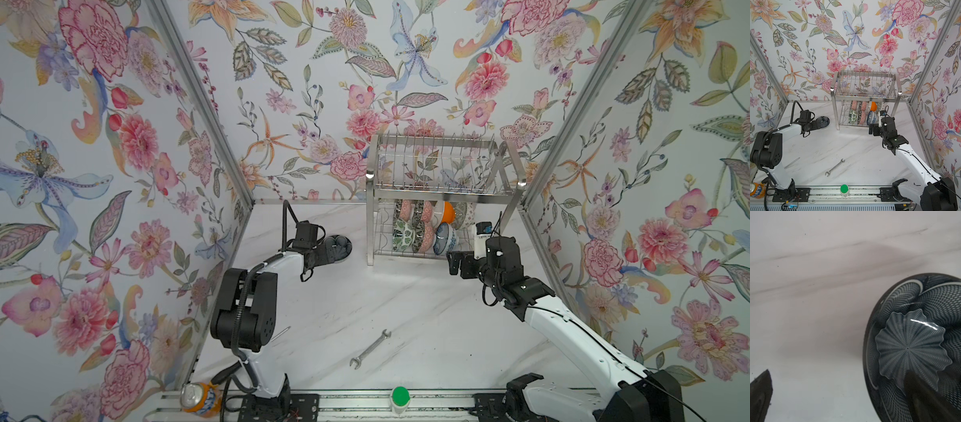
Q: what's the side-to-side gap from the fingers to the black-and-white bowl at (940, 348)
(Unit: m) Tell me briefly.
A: For the black-and-white bowl at (940, 348): 0.096 m right.
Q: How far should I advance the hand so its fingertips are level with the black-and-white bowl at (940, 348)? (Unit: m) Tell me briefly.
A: 0.034 m.
